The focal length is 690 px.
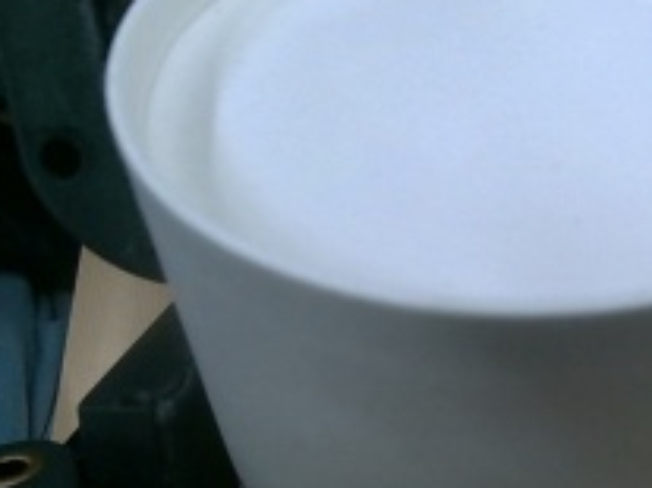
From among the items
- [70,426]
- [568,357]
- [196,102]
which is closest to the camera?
[568,357]

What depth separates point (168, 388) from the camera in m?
0.073

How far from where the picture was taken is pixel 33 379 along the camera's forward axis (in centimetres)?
25.4

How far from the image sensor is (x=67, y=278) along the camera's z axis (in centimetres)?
33.1

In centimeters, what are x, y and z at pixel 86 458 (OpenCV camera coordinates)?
(-2.4, 2.2, 7.2)

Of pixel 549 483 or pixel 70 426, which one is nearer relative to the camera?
pixel 549 483

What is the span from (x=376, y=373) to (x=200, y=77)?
0.033 metres

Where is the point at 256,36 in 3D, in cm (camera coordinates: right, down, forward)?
(-0.6, -1.9, 6.6)

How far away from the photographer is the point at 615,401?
42 millimetres

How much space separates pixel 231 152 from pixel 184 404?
0.030 metres

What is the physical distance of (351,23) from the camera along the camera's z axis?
65mm

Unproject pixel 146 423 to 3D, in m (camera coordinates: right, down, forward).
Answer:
(-0.018, 0.018, 0.070)

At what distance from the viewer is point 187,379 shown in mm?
76

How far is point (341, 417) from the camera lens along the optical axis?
0.049m

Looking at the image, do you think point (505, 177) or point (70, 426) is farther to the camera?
point (70, 426)

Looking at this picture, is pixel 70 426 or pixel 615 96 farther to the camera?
pixel 70 426

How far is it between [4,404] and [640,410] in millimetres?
225

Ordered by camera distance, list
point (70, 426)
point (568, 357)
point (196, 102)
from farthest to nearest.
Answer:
point (70, 426) → point (196, 102) → point (568, 357)

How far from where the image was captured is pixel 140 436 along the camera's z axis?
70mm

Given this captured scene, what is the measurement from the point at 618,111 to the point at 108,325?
0.783 ft

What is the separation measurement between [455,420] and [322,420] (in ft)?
0.035

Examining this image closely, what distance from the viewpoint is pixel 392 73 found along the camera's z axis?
6.1cm
